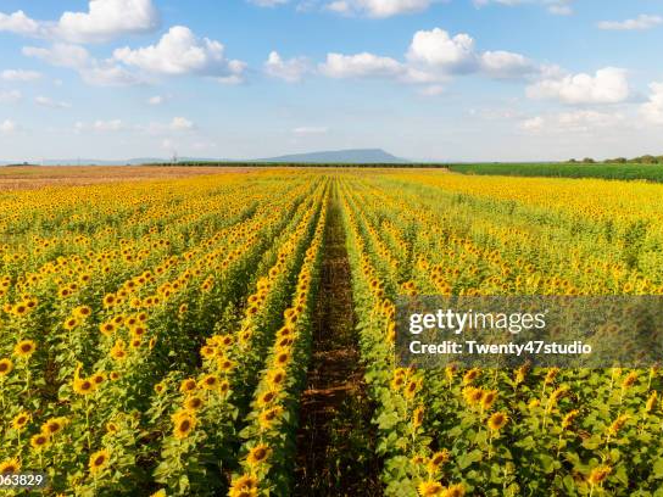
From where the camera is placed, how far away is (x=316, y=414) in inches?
245

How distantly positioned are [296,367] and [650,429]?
12.3 ft

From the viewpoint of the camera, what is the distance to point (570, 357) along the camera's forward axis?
5.83 m

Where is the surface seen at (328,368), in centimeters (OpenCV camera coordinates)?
(-5, 203, 757)

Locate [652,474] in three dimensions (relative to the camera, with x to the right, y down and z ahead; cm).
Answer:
(278, 196, 391)

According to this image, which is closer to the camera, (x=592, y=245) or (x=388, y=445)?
(x=388, y=445)

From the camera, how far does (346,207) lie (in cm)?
2285

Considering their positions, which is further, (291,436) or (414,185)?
(414,185)

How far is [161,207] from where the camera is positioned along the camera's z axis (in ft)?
70.5

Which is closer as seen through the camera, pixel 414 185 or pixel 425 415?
pixel 425 415

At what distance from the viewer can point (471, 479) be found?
3.71 metres

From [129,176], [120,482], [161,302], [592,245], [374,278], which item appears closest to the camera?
[120,482]

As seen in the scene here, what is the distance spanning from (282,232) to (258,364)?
10.6 metres

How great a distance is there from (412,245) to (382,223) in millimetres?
3177

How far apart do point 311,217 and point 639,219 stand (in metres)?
12.0

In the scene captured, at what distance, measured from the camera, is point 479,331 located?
6.20m

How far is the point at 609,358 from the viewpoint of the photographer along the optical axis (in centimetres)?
565

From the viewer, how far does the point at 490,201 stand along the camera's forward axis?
24573 millimetres

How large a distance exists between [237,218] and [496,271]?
12969 millimetres

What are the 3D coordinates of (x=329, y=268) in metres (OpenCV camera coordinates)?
(-0.06, 0.63, 14.02)

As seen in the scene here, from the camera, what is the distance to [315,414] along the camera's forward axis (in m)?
6.23

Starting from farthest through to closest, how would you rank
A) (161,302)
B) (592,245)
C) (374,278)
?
1. (592,245)
2. (374,278)
3. (161,302)

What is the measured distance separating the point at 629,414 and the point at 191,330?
616cm
